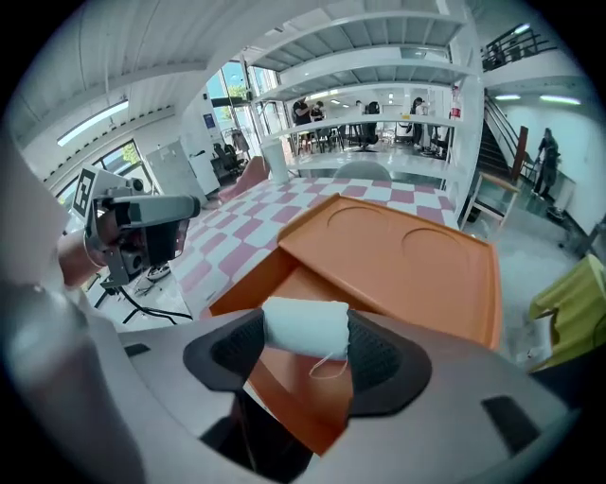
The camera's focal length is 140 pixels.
Input: Give the pixel coordinates of the small white cloth roll. Write unknown for anything that's not in the picture.
Output: <306, 325>
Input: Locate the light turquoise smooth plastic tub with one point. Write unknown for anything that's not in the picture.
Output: unknown
Input: If I'm looking through this camera, how far away is point <295, 229>? Roughly is fine. Say it as you would aloud.
Output: Twenty centimetres
Input: point <184, 174> or point <197, 257> nearer to camera
Output: Point <197, 257>
